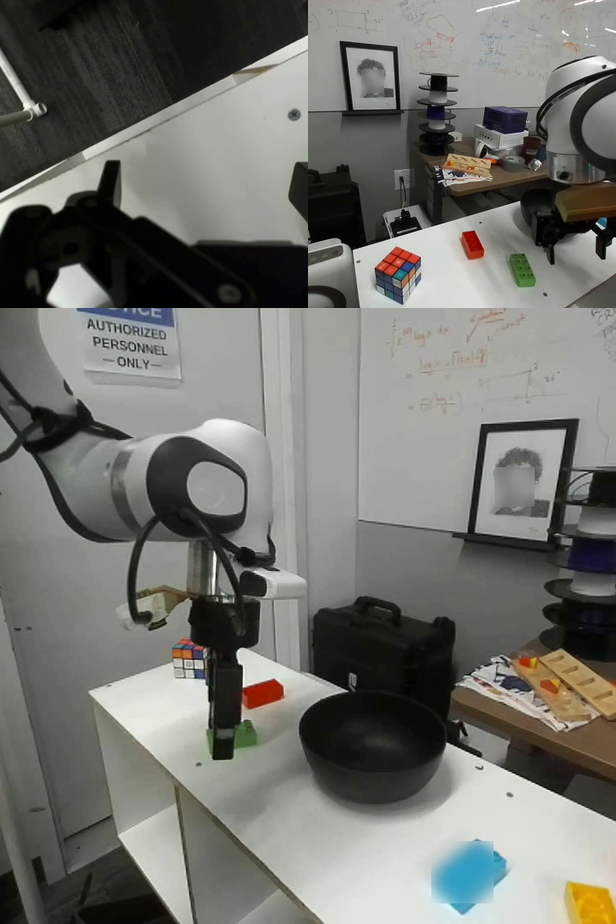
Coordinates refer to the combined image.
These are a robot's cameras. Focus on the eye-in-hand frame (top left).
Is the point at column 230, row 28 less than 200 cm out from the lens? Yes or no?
yes
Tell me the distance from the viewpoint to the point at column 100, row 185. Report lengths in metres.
0.129 m
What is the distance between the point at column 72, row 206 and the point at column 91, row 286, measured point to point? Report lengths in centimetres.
17.8 cm
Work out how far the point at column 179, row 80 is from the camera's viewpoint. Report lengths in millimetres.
1015 mm
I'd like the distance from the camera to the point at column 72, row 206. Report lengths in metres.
0.114 m
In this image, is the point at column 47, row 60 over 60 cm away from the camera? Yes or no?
yes
